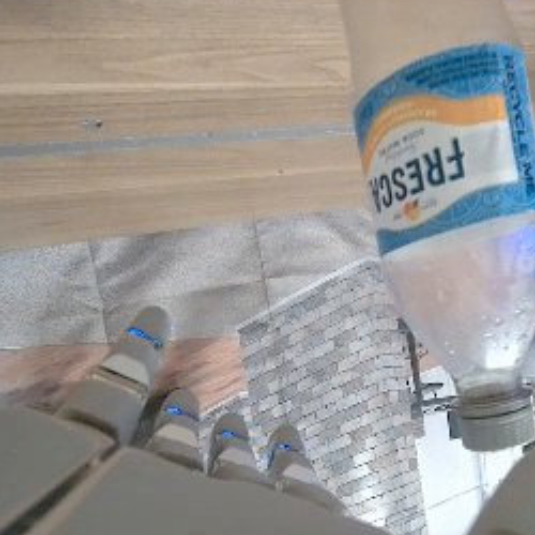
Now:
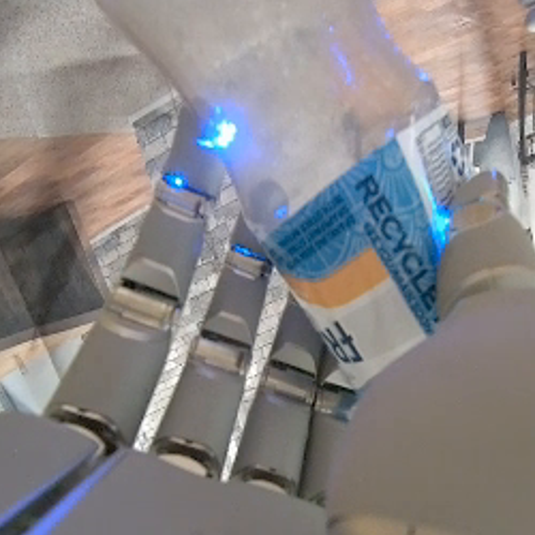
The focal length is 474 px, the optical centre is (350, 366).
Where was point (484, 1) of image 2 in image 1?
hidden
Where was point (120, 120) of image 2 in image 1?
[230, 328]
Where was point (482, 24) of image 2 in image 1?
hidden
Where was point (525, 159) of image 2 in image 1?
out of view
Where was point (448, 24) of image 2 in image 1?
hidden
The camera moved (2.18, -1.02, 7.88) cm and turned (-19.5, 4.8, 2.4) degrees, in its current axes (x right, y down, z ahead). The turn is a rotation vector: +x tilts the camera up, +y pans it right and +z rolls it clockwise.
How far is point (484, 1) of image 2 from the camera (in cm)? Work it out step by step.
In image 1: hidden, so can't triangulate
Estimated depth: about 73.7 cm
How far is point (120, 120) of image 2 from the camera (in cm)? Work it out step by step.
In image 1: (230, 328)
Lens distortion: small, but non-square pixels can throw off triangulation
Estimated depth: about 52.0 cm
